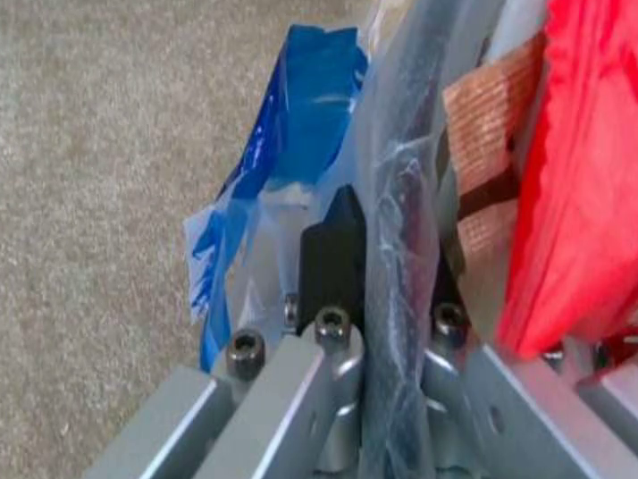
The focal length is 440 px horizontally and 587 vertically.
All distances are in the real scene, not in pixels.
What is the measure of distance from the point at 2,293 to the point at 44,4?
0.216 meters

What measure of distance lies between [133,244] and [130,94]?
114 millimetres

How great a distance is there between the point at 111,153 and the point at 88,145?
20 mm

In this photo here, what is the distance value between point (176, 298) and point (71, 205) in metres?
0.104

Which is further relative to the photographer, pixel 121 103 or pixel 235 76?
pixel 235 76

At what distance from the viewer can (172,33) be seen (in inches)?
17.01

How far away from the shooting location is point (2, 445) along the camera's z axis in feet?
0.974

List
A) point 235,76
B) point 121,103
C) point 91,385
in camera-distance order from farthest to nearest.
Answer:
point 235,76 > point 121,103 > point 91,385

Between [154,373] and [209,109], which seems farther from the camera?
[209,109]

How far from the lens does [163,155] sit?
1.281ft

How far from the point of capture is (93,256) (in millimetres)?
349

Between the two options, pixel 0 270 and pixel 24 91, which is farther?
pixel 24 91

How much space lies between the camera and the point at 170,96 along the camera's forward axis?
41.0cm

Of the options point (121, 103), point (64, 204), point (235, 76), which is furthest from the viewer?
point (235, 76)

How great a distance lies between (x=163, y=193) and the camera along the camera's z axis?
0.380 meters

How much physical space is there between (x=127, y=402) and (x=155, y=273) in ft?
0.256

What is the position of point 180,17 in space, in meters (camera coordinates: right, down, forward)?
(-0.143, -0.171, 0.441)

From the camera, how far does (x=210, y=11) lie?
0.453 metres

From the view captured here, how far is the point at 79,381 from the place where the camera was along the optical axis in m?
0.320

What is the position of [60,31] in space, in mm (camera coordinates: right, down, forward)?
(-243, -146, 401)

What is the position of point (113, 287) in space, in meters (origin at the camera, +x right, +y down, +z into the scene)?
(-0.163, 0.028, 0.346)

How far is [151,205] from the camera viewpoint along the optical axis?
37.4 cm

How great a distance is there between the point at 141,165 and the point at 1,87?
12.9 cm
